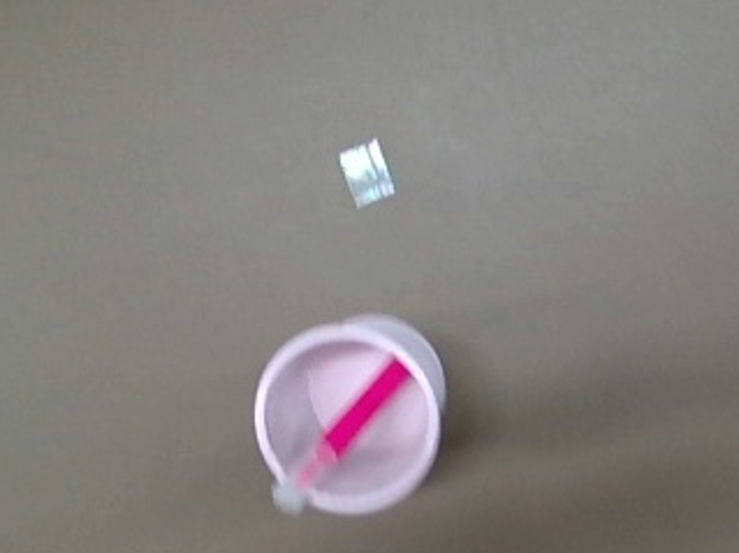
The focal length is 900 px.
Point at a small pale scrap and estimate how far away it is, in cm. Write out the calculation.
Location: (367, 172)
Edge pixels: (356, 147), (377, 201)
Size in pixels = √((377 − 356)² + (201 − 147)²) = 58 px
Real size ≈ 3.2 cm
Distance = focal length × real size / size in pixels = 900 × 3.2 / 58 = 49.7 cm
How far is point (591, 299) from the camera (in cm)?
49.9
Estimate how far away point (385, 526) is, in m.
0.533
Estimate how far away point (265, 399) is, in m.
0.444
